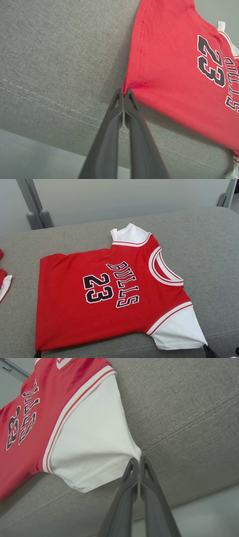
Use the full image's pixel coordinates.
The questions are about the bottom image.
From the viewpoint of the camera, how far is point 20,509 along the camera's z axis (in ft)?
0.862

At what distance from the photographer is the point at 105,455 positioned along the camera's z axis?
13.1cm

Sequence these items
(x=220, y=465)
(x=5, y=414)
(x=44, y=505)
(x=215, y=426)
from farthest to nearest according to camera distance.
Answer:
(x=5, y=414), (x=44, y=505), (x=220, y=465), (x=215, y=426)

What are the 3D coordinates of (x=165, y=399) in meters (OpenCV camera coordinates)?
(0.044, -0.045, 0.127)

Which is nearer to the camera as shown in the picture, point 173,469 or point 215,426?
point 215,426

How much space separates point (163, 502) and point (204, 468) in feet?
0.352

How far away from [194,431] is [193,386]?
0.040m

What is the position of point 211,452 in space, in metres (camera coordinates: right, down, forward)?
(0.092, 0.005, 0.129)

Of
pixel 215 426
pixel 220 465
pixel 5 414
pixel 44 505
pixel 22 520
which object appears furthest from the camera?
pixel 5 414

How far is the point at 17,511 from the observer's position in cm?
26.7

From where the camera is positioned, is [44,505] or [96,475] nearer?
[96,475]

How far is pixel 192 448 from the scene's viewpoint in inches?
5.11

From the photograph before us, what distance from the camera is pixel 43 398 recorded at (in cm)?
23.9

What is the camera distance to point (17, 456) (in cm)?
24.9

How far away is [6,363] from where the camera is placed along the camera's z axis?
69.4 centimetres

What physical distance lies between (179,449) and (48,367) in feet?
0.874

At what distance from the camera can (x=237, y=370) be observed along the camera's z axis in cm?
9.6

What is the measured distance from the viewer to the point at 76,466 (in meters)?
0.160

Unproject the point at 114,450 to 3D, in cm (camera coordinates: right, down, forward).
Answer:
(-0.4, 0.3, 12.1)

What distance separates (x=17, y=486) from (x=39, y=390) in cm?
16.7

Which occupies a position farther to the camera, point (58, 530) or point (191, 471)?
point (58, 530)

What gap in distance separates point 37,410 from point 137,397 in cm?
18.4

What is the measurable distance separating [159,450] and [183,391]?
6.0 cm
